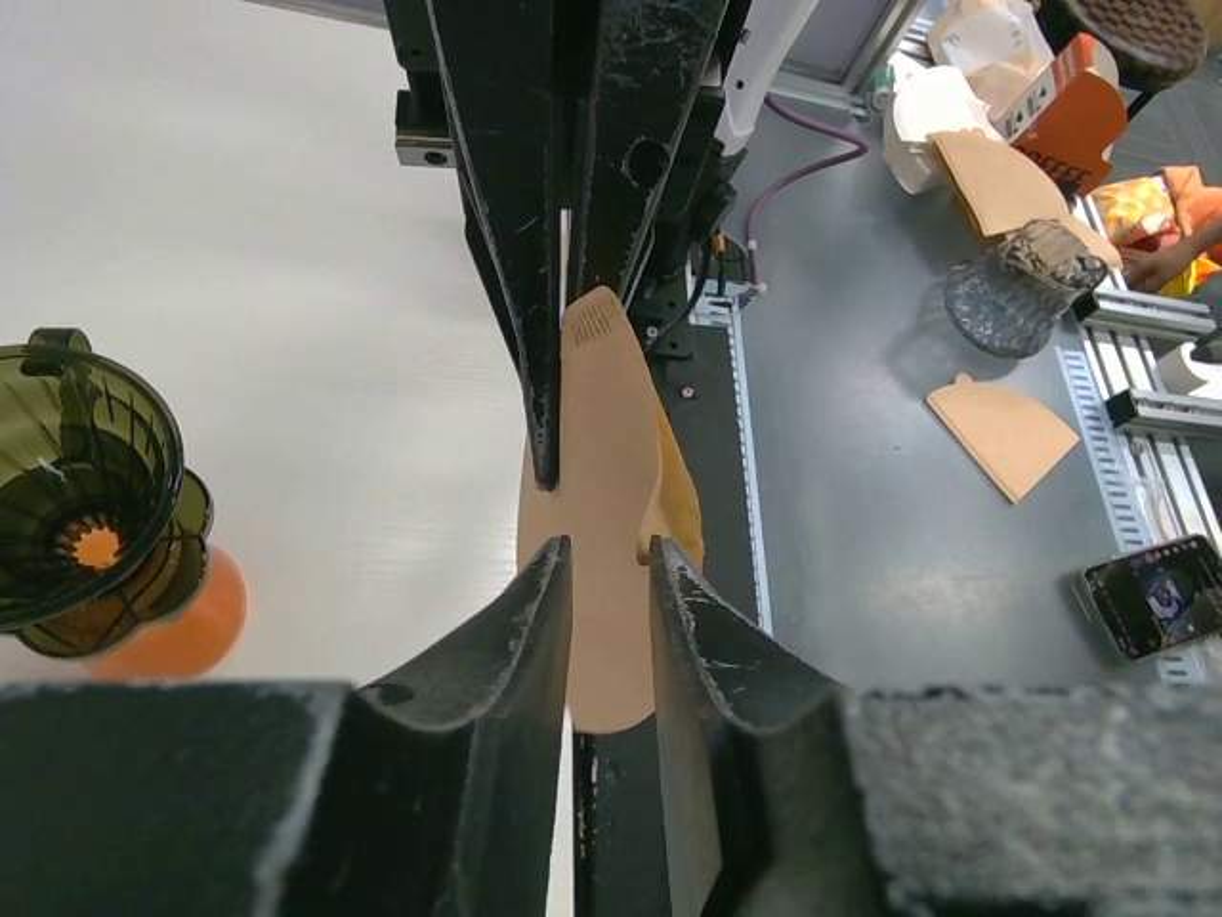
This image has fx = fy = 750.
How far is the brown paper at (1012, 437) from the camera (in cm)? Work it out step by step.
Real size ≈ 11.2 cm
Opposite edges: (955, 380), (1047, 472)
Size in the image = √((1047 − 955)² + (472 − 380)²) = 130 px
Depth = focal length × real size / size in the image = 750 × 11.2 / 130 = 64.6 cm
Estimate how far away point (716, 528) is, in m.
0.54
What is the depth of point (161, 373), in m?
0.49
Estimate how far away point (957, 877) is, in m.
0.03
